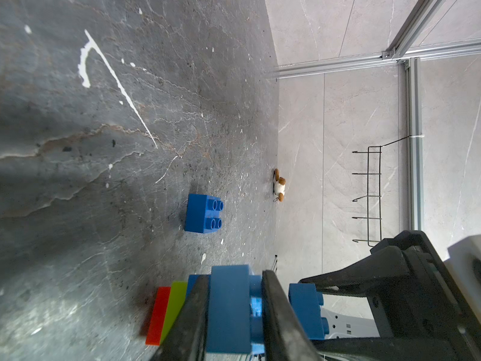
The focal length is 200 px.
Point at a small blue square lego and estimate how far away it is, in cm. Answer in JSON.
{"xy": [204, 206], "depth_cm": 17.9}
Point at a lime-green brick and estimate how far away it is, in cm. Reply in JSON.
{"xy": [178, 291], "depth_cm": 13.6}
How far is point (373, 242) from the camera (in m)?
0.729
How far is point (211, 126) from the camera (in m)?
0.229
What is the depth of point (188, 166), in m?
0.183
